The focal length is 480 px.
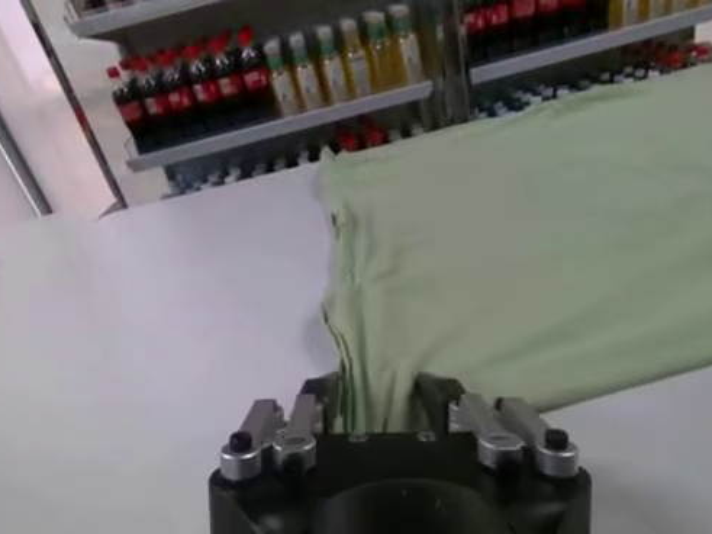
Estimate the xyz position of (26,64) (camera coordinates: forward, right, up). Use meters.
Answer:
(1.722, -1.192, 0.732)

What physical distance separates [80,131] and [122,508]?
1998 millimetres

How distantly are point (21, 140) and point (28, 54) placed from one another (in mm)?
333

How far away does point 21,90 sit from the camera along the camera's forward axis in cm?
176.4

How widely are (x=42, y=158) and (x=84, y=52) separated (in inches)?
36.74

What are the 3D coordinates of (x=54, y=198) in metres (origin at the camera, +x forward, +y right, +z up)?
(1.971, -1.252, 0.285)

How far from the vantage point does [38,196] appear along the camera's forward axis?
75.00 inches

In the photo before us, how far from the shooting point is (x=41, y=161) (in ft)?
6.22

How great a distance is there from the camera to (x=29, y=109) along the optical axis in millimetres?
1800

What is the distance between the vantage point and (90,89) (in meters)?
1.19

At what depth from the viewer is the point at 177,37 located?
1.14 meters

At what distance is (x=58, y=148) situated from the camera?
6.152ft

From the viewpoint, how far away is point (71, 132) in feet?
6.06

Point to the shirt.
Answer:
[570, 232]
